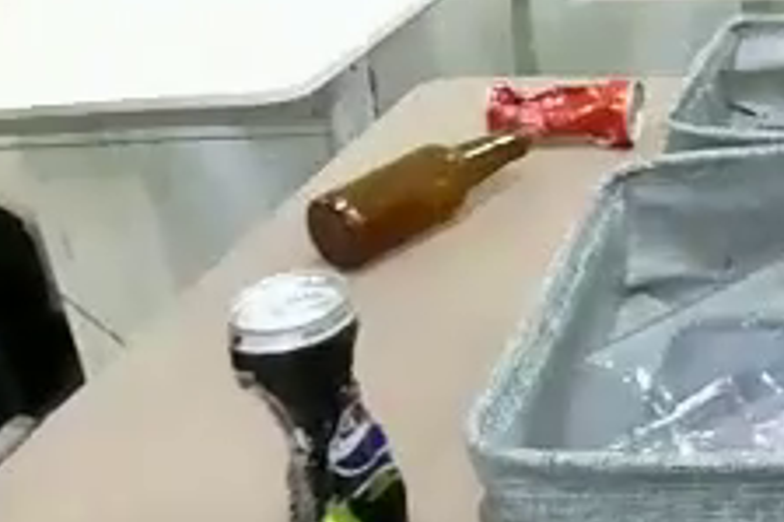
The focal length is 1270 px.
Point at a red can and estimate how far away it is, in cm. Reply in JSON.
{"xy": [561, 106], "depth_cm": 97.3}
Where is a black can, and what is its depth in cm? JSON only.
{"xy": [320, 418], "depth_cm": 53.5}
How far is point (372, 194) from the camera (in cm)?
84.5
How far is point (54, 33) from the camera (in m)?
1.739
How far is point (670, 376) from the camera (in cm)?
65.6
